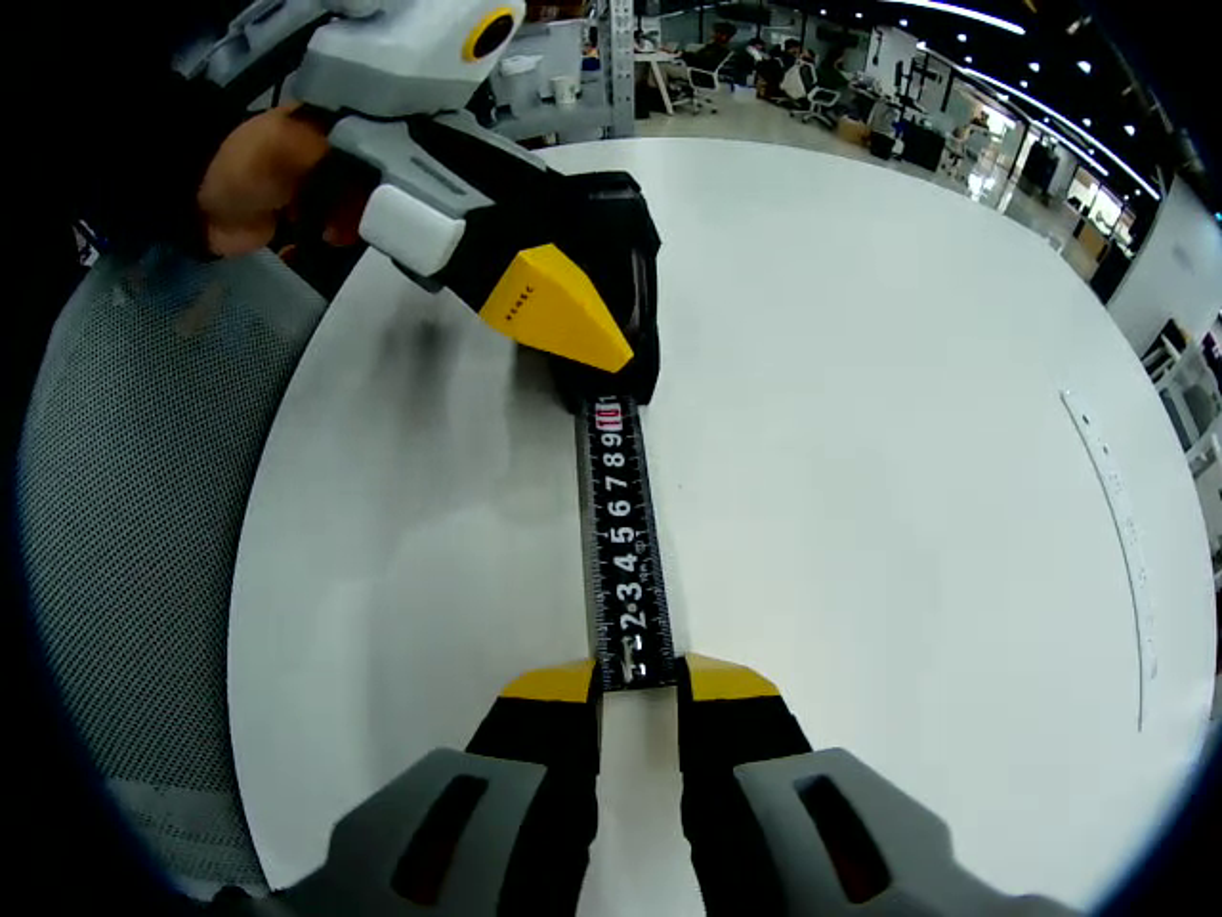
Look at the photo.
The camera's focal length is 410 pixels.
width (the tape measure at <634, 648>) (millimeters) = 23
distance from camera to the tape measure at <634, 648> (millimeters) = 113
